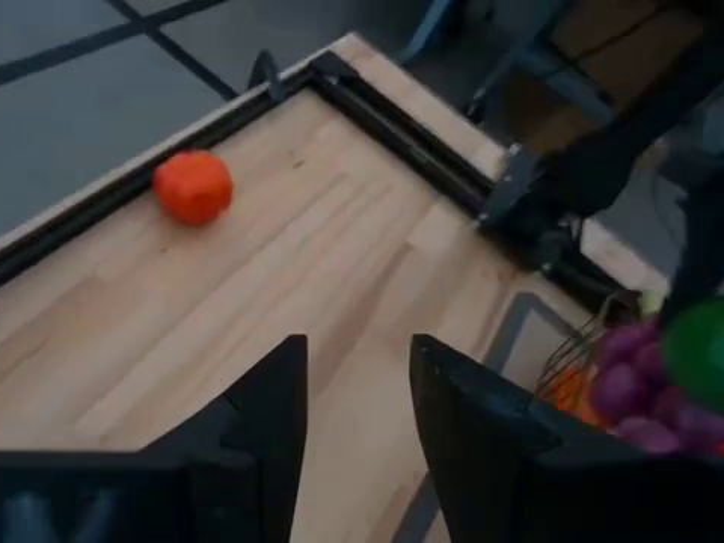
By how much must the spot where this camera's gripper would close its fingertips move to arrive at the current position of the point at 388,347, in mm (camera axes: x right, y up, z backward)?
(27, -62, -422)

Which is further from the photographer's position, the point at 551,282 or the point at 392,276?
the point at 551,282

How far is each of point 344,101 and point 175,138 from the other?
0.255m

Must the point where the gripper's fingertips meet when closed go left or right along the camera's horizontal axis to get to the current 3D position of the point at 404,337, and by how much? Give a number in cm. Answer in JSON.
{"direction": "right", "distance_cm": 4.6}

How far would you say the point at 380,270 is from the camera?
0.582 m

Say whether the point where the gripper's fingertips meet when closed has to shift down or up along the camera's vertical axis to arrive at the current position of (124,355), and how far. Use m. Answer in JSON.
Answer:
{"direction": "down", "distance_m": 0.053}

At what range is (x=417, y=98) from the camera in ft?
2.585

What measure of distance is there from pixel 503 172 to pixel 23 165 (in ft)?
4.400

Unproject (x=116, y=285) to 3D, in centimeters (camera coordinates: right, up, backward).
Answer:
(-22.9, -1.3, -43.8)

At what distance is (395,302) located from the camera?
22.38 inches

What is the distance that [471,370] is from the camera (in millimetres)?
87

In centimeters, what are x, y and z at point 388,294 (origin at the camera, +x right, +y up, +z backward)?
(2.9, -2.7, -56.8)

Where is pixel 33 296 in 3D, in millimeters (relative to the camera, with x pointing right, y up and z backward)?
(-287, -22, -402)

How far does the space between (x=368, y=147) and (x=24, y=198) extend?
1.136 meters

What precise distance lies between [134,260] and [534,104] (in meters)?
2.220

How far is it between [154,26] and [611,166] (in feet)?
6.230

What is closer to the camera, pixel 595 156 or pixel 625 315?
pixel 595 156

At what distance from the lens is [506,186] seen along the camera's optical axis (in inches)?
28.37

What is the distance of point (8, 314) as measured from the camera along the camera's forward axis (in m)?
0.385

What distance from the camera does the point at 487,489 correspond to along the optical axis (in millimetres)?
70

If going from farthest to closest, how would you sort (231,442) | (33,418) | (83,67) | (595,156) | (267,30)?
(267,30) > (83,67) > (595,156) > (33,418) > (231,442)

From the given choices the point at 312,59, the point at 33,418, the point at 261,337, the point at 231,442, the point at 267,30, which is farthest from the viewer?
the point at 267,30

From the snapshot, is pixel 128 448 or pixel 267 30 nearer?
pixel 128 448

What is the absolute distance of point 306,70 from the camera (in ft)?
2.262

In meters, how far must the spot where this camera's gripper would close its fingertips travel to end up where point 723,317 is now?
0.268

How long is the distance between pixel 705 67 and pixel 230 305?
0.510 meters

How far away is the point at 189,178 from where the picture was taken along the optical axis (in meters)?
0.465
